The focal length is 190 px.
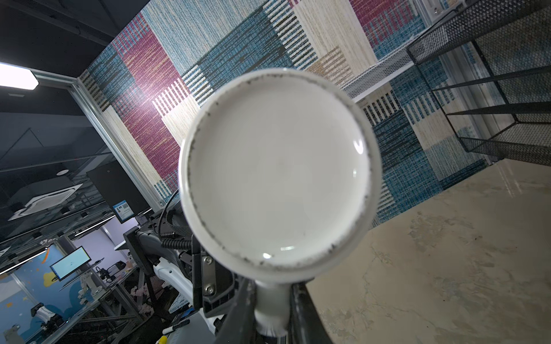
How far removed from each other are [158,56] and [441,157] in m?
0.951

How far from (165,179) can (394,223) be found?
0.774 metres

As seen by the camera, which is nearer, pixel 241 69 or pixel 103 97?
pixel 241 69

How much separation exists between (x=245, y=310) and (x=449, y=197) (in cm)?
67.0

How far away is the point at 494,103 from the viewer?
19.99 inches

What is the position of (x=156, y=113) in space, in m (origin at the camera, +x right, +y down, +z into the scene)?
(-0.401, -0.181, 0.673)

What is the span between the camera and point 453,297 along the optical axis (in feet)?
1.095

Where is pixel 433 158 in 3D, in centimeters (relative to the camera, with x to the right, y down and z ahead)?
(50.5, -3.1, 60.8)

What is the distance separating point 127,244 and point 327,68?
2.218ft

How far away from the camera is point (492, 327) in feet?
0.910

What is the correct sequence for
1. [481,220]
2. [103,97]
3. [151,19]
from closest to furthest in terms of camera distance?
[481,220] < [151,19] < [103,97]

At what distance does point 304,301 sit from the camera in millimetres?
71

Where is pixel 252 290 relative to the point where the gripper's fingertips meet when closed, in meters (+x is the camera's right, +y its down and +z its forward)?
(-0.006, -0.009, -0.023)

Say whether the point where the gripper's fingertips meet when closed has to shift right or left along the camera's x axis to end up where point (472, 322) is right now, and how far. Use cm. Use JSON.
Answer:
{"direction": "right", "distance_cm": 30.5}

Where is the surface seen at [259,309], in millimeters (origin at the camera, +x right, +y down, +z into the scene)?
(-5, 47, 70)

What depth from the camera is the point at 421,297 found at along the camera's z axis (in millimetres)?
362

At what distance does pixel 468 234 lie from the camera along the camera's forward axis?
1.339ft

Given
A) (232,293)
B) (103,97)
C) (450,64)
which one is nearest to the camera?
(232,293)

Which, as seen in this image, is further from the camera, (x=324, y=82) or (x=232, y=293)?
(x=232, y=293)

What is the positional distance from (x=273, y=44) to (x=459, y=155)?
66.0 cm

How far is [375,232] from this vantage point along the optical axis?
0.576 meters

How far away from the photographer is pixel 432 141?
0.599 meters

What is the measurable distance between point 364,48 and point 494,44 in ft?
0.903

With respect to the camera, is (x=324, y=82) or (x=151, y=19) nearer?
(x=324, y=82)

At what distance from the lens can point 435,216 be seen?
498 millimetres

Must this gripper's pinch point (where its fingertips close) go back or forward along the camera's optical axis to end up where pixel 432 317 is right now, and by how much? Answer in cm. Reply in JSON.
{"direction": "forward", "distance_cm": 23.2}

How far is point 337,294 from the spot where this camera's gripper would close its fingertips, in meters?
0.477
